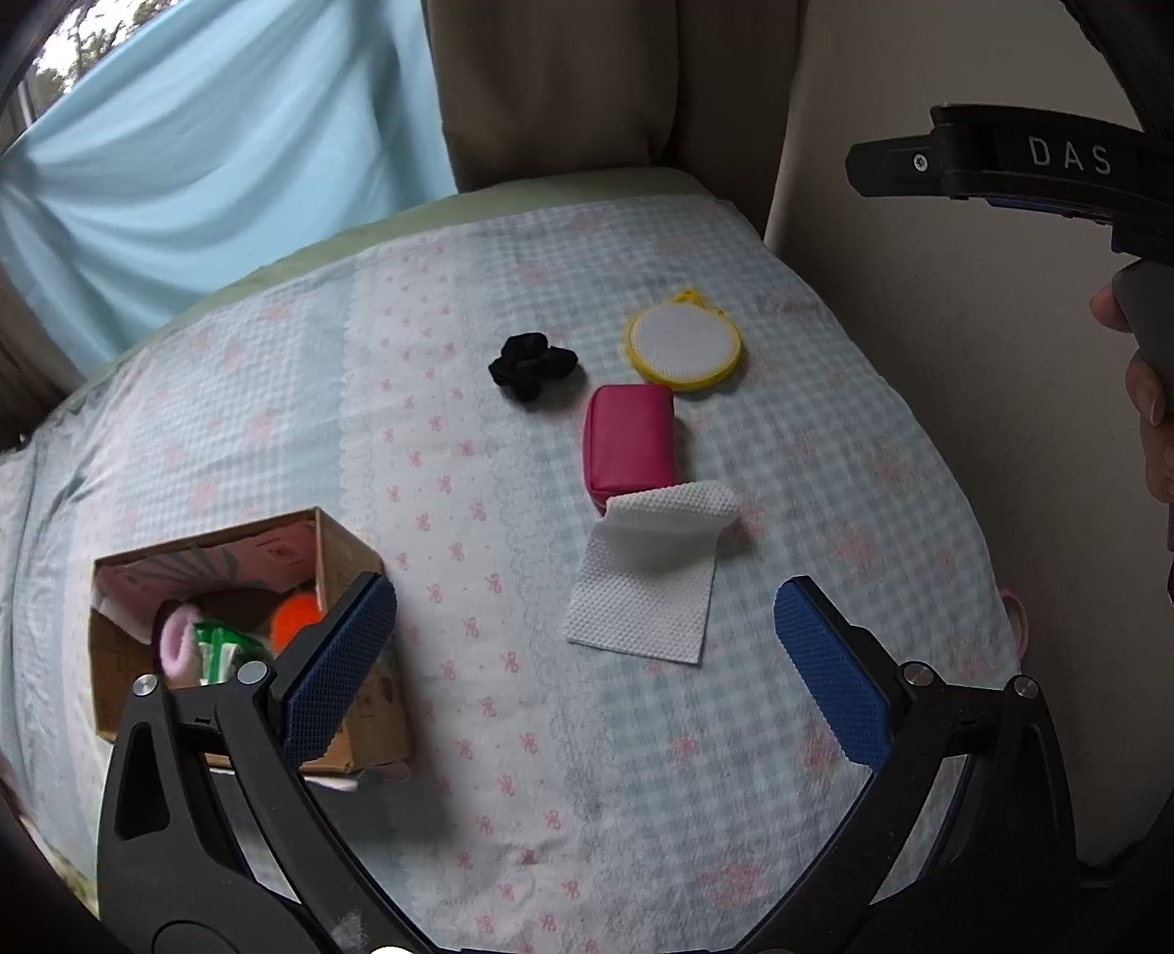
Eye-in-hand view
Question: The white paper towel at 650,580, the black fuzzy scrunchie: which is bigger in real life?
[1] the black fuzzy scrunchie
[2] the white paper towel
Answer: 2

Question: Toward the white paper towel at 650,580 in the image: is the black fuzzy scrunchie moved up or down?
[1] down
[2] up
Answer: 1

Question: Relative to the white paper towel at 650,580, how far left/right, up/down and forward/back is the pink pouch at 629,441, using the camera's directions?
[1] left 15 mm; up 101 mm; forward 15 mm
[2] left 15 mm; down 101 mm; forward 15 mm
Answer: 1

